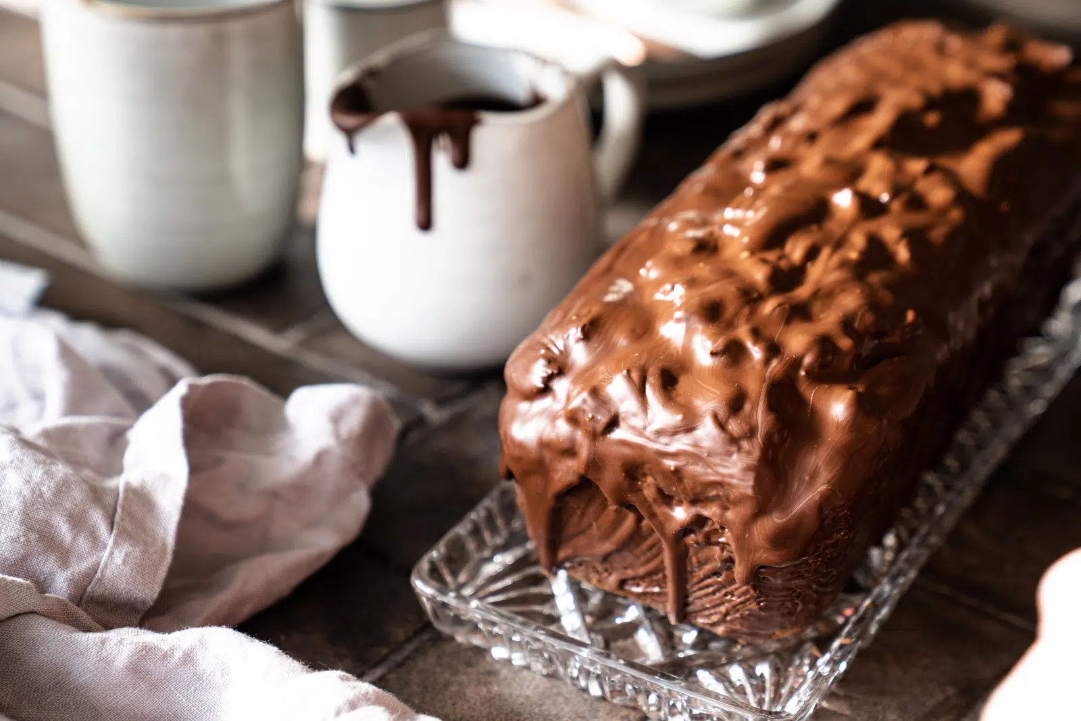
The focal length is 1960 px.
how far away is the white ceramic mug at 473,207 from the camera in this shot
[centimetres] About 54 centimetres from the camera.
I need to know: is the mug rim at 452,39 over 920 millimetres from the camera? no
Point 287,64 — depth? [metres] Maybe 0.57 metres.
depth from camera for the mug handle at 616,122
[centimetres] 60 centimetres.
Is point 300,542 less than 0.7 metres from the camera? yes
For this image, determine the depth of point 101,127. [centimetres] Depth: 57 centimetres.
